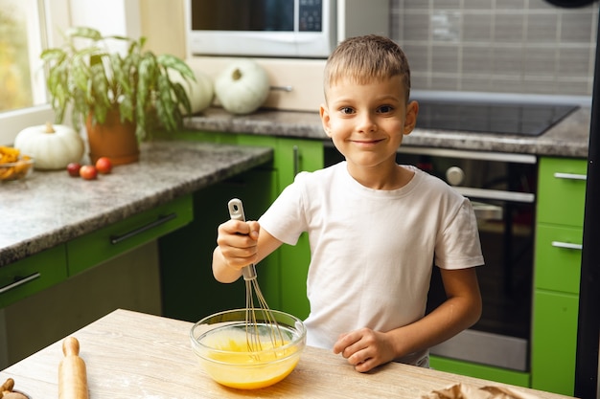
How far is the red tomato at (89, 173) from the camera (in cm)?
219.1
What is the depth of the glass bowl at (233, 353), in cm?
101.3
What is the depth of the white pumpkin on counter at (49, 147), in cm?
226.4
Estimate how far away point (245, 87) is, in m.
2.756
